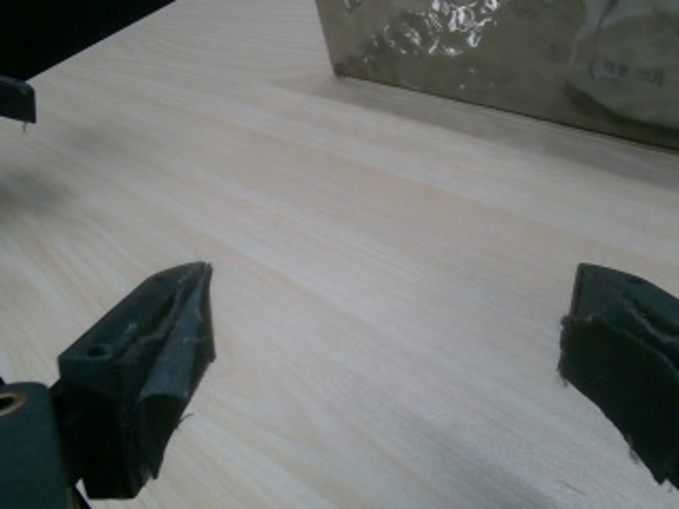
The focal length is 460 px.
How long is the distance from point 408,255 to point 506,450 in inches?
3.48

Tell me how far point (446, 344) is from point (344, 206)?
0.093 meters

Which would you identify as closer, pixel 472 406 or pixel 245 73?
pixel 472 406

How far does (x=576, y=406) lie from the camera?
0.472 feet

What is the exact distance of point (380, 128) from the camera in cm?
27.2

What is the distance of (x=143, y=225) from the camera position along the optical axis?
260mm

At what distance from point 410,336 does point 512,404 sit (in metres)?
0.043

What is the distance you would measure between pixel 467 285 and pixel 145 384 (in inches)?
5.51

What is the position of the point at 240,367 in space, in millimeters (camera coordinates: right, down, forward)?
(-39, 45, 182)

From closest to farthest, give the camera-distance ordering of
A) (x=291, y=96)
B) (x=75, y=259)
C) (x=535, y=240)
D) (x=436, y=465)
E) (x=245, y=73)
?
(x=436, y=465)
(x=535, y=240)
(x=75, y=259)
(x=291, y=96)
(x=245, y=73)

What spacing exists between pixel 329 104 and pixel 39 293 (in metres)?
0.202

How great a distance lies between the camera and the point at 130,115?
36.2 centimetres

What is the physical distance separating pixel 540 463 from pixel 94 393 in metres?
0.125

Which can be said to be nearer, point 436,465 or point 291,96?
point 436,465

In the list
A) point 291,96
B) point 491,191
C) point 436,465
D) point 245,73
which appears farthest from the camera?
point 245,73

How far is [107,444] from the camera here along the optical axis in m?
0.067

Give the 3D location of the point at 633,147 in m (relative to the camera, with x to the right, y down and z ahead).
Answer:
(0.139, -0.051, 0.214)

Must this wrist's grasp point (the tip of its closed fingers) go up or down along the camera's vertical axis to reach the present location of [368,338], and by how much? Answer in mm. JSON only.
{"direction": "down", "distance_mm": 26}

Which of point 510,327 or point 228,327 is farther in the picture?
point 228,327

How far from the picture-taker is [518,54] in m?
0.222

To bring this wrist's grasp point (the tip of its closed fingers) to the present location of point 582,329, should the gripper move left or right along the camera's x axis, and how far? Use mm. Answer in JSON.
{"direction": "right", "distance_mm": 37}

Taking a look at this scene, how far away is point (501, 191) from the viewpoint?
0.214m

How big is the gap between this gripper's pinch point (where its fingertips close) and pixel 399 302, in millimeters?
76

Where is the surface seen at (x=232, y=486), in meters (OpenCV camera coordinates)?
(-0.035, 0.077, 0.152)

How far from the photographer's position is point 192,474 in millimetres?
158

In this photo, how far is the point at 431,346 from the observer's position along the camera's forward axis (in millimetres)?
169

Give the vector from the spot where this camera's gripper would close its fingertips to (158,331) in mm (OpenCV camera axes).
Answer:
(-39, 6, -38)
